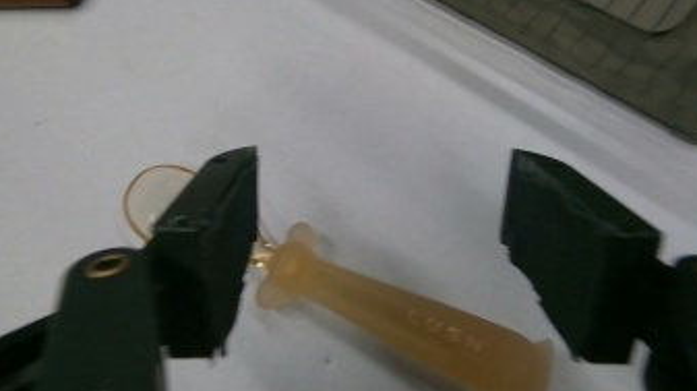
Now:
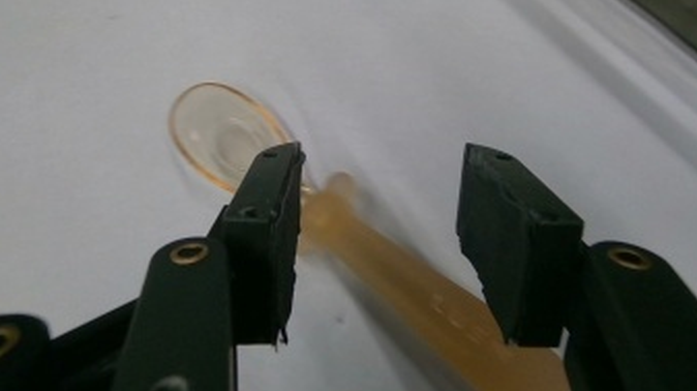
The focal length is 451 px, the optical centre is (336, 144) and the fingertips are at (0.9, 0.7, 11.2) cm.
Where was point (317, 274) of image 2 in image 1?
[296, 323]
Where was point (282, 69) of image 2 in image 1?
[224, 141]
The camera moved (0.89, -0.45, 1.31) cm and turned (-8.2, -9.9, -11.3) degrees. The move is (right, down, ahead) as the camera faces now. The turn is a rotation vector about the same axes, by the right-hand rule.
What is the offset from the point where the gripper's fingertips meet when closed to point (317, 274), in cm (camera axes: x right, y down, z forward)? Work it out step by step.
In image 1: (296, 323)
Lens distortion: small
With the camera's turn undone = (296, 323) rotated by (8.2, 9.9, 11.3) degrees = (347, 248)
Disparity in x = 347 - 317 = 30 px
Pixels from centre = 347 - 336 = 11 px
Depth = (focal length * move right - pixels from centre * move ahead) / disparity = (451 * 0.89 - 11 * 1.31) / 30 = (401.39 - 14.41) / 30 = 386.98 / 30 = 12.9 cm
Right of the camera = (x - centre x) * depth / focal length = (317 - 336) * 12.9 / 451 = -0.5 cm
Down from the camera = (y - centre y) * depth / focal length = (274 - 144) * 12.9 / 451 = 3.7 cm
From the fingertips = (right, down, depth) - fingertips = (-0.5, 3.7, 12.9) - (0.9, 0.7, 11.2) = (-1.4, 3.0, 1.7) cm
Would closing now pinch that exact spot? no
